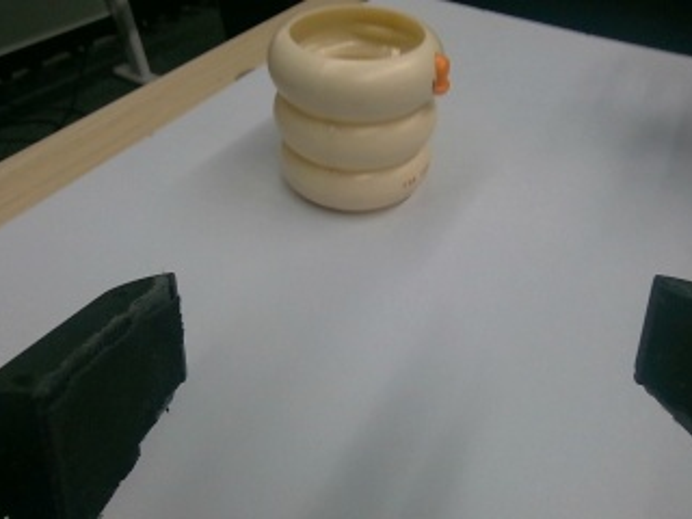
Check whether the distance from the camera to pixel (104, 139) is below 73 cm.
yes
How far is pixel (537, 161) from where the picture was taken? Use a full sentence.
The range from the camera to pixel (537, 161) is 35.2 cm.
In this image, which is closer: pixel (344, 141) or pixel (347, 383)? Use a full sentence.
In the depth comparison of pixel (344, 141) and pixel (347, 383), the closer one is pixel (347, 383).
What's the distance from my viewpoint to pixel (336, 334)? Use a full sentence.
Along the camera's viewing axis, pixel (336, 334) is 24.8 cm out.
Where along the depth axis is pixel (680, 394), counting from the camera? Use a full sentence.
The range from the camera to pixel (680, 394) is 6.8 cm.
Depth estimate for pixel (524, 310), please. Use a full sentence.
The distance from the camera to pixel (524, 310) is 25.9 cm.
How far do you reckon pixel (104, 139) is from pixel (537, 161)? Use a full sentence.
The vector from pixel (104, 139) to pixel (537, 161) has a length of 35.4 cm.
